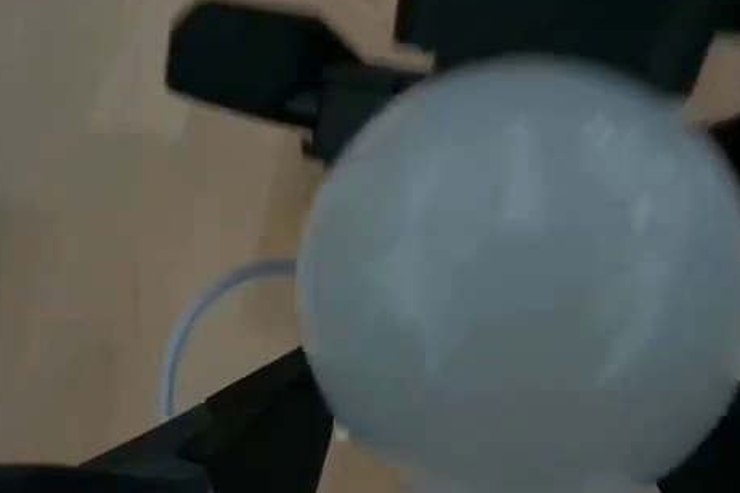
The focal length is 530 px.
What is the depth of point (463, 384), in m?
0.065
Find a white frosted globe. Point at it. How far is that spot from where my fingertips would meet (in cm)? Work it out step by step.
Where the fingertips would meet: at (482, 363), depth ≈ 10.9 cm
White frosted globe: at (527, 265), depth ≈ 6.2 cm
Forward = object depth - fingertip depth = 6.2 - 10.9 = -4.7 cm
Right of the fingertips ≈ 0.1 cm
Down from the fingertips ≈ -1.9 cm
Total distance = √(forward² + right² + down²) = √((-4.7)² + 0.1² + (-1.9)²) = 5.1 cm
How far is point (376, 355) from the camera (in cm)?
6.8
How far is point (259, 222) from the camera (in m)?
0.209
